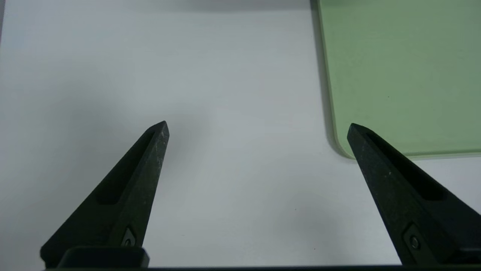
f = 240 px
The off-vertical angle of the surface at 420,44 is 89 deg.
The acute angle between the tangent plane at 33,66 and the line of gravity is 90 deg.
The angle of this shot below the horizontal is 78 deg.
